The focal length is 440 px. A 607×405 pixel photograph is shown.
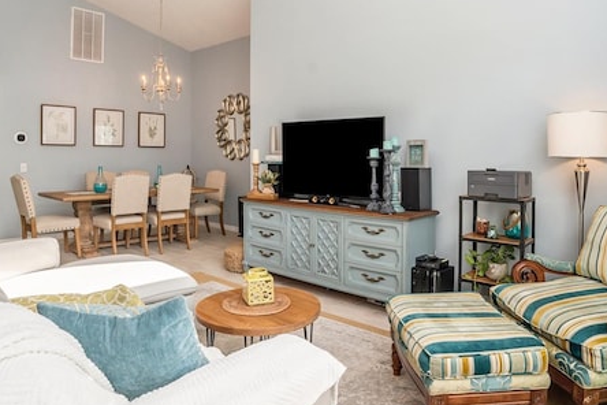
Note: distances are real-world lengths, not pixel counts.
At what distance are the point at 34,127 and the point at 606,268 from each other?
6595mm

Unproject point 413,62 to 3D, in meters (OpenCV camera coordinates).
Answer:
(0.95, -1.21, 3.65)

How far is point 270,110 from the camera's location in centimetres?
491

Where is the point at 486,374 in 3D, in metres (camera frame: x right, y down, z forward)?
(0.74, 0.69, 1.81)

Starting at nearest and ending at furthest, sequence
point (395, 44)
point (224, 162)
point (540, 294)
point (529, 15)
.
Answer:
1. point (540, 294)
2. point (529, 15)
3. point (395, 44)
4. point (224, 162)

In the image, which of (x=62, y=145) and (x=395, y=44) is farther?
(x=62, y=145)

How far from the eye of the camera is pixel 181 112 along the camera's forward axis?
24.5 feet

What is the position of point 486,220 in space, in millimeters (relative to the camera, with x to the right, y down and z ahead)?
(1383, 134, 3275)

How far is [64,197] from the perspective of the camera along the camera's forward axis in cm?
524

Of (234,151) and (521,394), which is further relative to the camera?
(234,151)

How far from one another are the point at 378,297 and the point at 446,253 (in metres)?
0.67

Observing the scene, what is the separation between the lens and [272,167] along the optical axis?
4.61 m

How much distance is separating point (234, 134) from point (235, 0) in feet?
6.41

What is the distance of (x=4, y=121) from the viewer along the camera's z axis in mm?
5806

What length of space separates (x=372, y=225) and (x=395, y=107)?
110 centimetres

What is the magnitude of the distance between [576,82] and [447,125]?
0.96 m

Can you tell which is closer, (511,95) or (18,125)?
(511,95)

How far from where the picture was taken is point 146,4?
20.0 feet

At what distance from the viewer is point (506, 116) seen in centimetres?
318

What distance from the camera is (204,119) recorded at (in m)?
7.34

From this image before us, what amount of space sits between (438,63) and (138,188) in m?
3.73

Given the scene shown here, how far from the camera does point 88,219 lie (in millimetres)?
5695

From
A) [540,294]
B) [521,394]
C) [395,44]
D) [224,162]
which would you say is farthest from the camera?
[224,162]
